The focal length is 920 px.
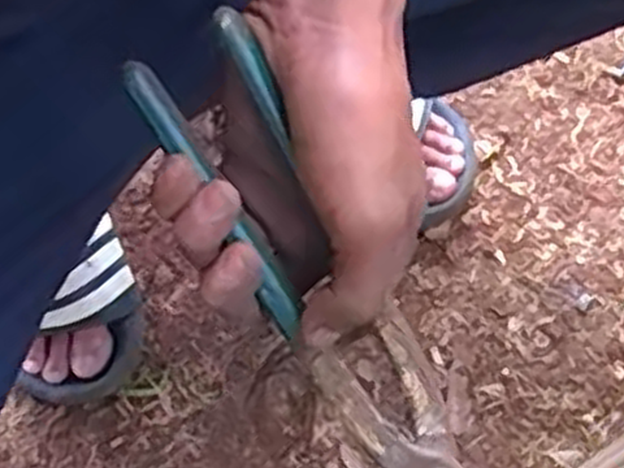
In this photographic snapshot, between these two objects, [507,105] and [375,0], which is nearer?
[375,0]

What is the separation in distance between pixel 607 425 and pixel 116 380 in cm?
36.7

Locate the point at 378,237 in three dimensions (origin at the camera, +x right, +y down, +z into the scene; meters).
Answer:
(0.022, 0.001, 0.304)

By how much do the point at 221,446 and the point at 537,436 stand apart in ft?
0.766

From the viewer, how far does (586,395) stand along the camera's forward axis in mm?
673

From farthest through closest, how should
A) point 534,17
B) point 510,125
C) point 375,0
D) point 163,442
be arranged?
point 510,125 → point 163,442 → point 534,17 → point 375,0

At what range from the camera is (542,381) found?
679 mm

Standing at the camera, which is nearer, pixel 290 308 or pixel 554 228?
pixel 290 308

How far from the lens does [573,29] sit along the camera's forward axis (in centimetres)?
54.3

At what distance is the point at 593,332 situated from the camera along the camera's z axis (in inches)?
27.13

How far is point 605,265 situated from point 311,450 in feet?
0.877

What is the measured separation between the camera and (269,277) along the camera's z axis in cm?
34.1

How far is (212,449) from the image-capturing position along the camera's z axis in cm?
68.2

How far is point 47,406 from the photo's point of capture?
0.703 metres

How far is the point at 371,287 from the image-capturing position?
30.9 centimetres

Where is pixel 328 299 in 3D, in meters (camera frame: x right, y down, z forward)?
(0.006, 0.023, 0.321)

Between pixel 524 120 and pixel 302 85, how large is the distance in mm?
487

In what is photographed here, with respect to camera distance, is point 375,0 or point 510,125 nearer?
point 375,0

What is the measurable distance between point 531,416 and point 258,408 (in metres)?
0.203

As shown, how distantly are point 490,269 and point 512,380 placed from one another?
89 millimetres

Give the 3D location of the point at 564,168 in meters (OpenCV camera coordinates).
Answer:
(0.205, -0.053, 0.740)

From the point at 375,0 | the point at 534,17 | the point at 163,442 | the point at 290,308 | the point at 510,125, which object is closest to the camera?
the point at 375,0

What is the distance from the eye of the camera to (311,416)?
68.2 centimetres
